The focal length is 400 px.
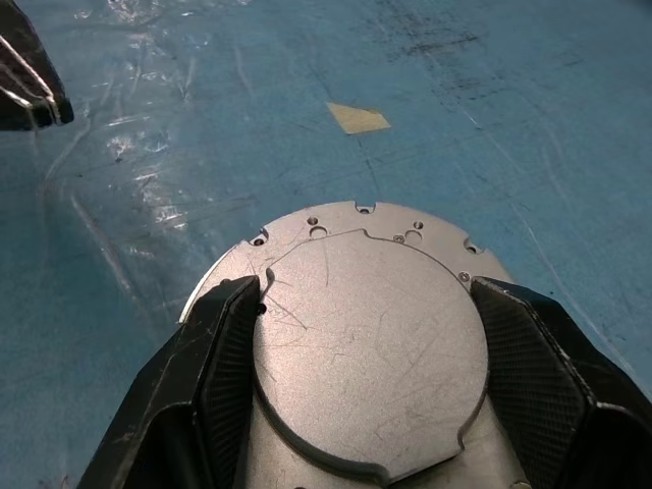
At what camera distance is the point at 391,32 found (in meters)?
0.260

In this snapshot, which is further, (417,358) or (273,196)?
(273,196)

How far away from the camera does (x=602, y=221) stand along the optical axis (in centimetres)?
16.9

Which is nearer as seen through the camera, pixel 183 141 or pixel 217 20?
pixel 183 141

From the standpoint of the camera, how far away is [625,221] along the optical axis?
6.68 inches

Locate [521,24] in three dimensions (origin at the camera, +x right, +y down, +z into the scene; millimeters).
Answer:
(138, -153, 273)

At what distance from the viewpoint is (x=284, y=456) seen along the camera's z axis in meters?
0.079

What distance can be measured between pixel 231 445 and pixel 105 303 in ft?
0.282

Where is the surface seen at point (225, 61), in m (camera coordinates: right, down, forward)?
(-0.055, -0.106, 0.228)

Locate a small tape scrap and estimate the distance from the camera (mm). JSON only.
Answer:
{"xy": [358, 117], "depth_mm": 204}

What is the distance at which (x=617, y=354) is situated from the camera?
0.136m

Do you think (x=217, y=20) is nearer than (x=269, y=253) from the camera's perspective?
No

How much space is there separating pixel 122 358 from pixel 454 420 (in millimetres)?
100

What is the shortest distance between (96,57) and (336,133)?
149 mm

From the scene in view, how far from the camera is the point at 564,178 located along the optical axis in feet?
0.603

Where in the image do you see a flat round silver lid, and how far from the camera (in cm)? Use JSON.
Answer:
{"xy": [372, 347], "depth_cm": 8.7}

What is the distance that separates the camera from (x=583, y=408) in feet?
0.197

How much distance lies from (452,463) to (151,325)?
10.0 centimetres

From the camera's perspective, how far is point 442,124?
0.204m
